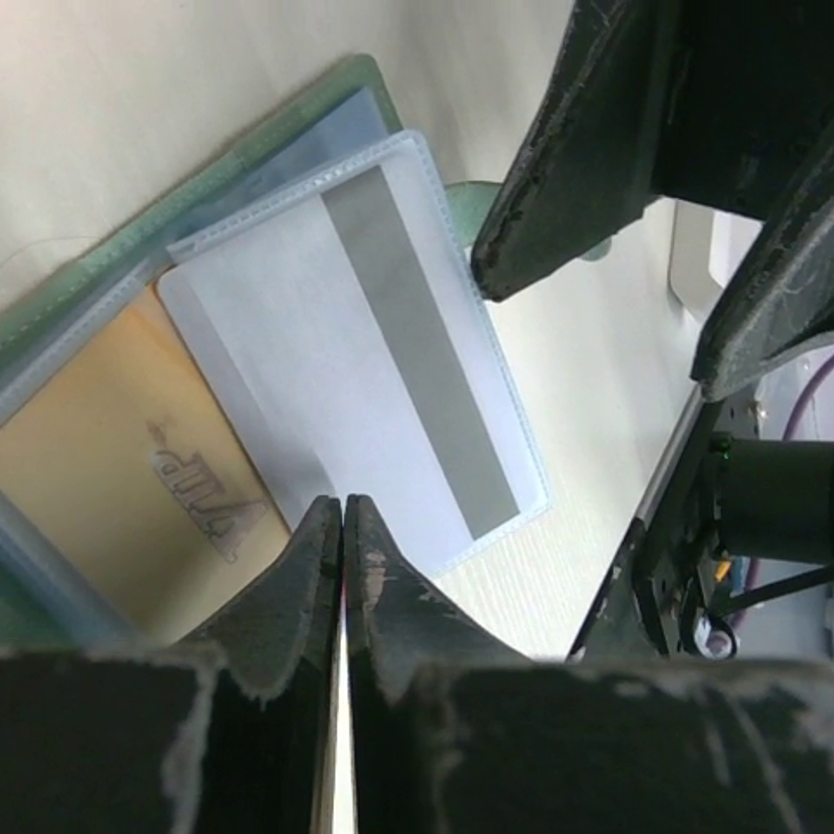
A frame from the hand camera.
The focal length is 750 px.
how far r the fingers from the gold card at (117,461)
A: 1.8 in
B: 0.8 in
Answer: A
